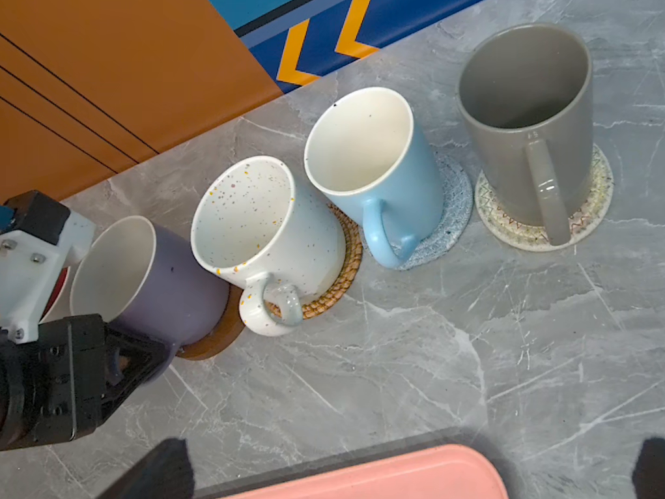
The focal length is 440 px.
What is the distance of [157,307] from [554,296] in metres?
0.298

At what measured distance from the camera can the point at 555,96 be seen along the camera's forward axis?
0.266 metres

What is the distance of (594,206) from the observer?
294 mm

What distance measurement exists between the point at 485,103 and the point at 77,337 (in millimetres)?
285

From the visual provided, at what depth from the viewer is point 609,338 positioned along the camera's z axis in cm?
26.5

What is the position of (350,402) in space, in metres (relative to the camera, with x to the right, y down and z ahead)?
(0.018, 0.107, 0.347)

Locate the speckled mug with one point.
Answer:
[262,231]

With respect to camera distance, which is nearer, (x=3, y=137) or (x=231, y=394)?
(x=231, y=394)

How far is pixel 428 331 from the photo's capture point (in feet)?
1.098

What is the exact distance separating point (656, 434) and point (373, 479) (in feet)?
0.597

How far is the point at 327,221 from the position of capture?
35.8cm

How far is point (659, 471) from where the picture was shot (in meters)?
0.079

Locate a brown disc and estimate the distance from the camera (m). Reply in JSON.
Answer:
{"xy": [214, 340], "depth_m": 0.428}

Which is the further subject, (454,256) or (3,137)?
(3,137)

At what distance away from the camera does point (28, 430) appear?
0.999 feet

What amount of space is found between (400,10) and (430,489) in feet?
1.479

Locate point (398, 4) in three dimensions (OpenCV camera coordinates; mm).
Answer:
(78, -265, 480)

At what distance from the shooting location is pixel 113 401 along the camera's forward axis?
34.6cm

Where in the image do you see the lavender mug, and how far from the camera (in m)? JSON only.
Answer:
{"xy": [148, 278], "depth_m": 0.359}

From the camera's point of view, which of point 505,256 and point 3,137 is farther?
point 3,137
